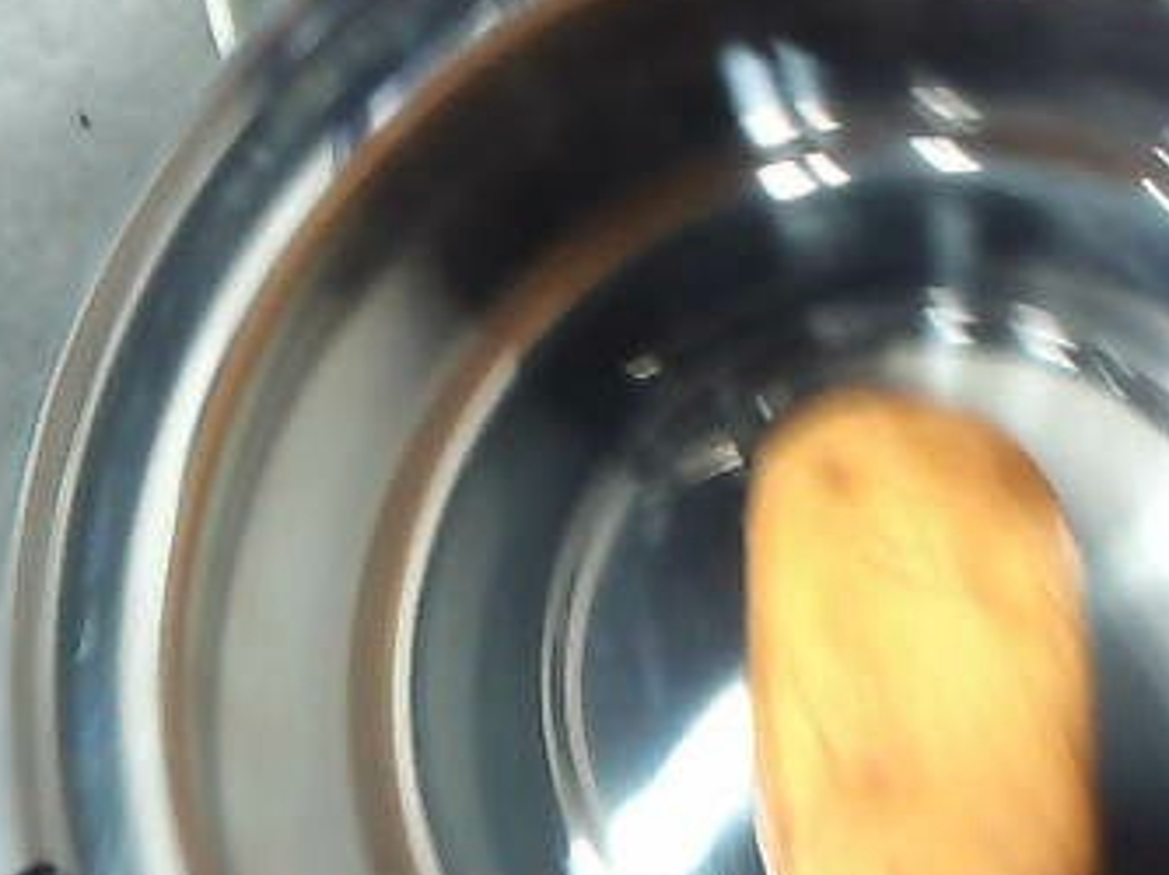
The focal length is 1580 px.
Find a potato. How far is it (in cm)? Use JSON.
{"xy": [918, 596], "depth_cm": 22.8}
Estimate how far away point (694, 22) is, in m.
0.231
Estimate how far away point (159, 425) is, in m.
0.221
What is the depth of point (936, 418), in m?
0.245
